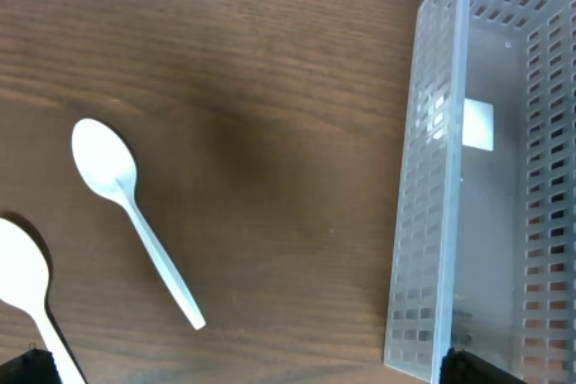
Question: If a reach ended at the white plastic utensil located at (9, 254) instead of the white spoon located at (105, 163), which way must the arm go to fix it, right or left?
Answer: right

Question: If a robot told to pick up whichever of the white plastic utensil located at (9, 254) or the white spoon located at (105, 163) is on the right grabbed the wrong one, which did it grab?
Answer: the white plastic utensil

